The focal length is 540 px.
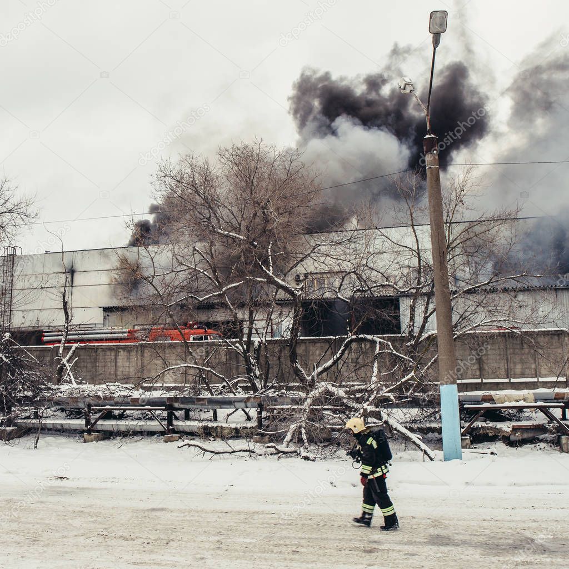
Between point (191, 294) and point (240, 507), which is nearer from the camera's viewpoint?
point (240, 507)

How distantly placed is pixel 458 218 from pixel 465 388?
17.2ft

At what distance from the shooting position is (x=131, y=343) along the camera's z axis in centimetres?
1838

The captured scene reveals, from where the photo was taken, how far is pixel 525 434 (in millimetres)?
10508

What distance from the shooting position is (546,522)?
610 centimetres

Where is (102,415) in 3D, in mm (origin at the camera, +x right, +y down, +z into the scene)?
(-4094, 2944, 12062)

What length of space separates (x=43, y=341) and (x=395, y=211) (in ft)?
64.3

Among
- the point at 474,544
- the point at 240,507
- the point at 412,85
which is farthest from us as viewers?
the point at 412,85

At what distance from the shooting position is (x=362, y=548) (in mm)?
5305

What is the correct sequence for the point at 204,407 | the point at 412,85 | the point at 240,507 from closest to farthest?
1. the point at 240,507
2. the point at 412,85
3. the point at 204,407

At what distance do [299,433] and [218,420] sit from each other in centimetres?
365

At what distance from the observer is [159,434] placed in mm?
12445

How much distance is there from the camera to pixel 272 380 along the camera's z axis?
14836 mm

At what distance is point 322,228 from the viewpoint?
15.3m

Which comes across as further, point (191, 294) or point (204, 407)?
point (191, 294)

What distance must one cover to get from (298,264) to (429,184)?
463 centimetres

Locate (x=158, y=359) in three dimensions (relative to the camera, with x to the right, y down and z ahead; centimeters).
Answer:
(-402, 238, 1705)

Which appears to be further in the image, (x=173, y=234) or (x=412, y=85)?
(x=173, y=234)

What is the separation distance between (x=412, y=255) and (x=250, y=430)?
20.7 ft

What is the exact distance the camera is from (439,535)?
570cm

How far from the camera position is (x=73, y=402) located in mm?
12234

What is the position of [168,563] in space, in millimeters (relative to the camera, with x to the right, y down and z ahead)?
(-1063, 2556, 4918)

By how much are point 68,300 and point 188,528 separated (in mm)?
30152
